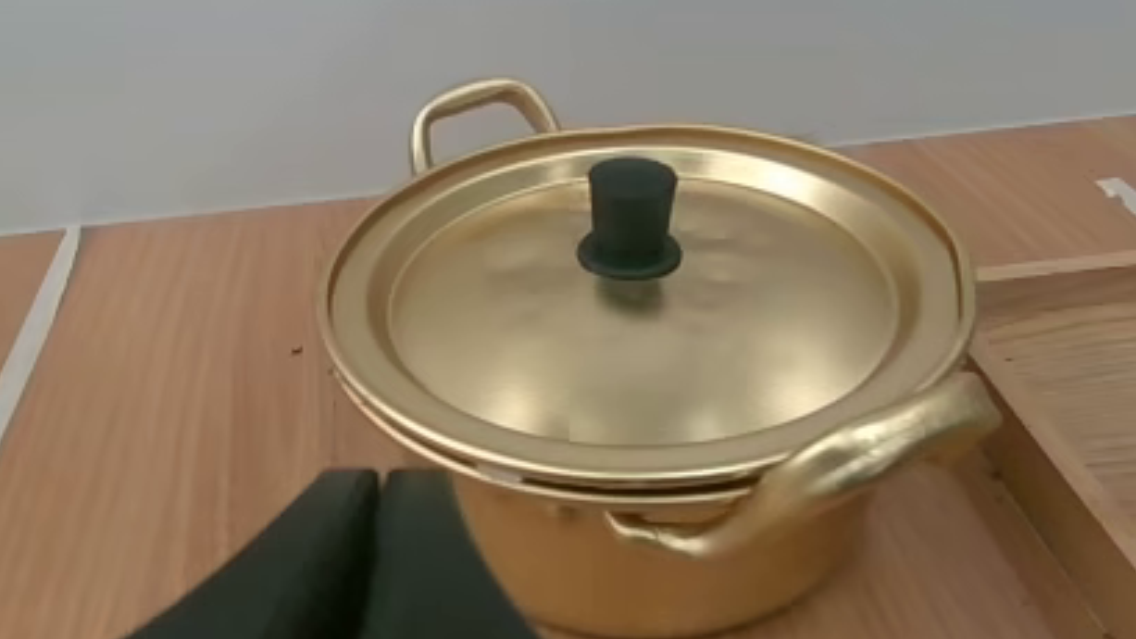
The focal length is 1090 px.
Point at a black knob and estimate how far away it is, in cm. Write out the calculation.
Position in the image: (626, 243)
Endpoints: (629, 156), (629, 279)
Size in the image = 279 - 156 = 123 px
Physical size ~ 3.1 cm
Distance = focal length * physical size / size in the image = 1090 * 3.1 / 123 = 27.5 cm
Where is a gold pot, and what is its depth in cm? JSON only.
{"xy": [667, 340], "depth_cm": 25.8}
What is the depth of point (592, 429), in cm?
23.9
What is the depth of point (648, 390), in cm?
24.5
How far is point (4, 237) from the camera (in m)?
0.482
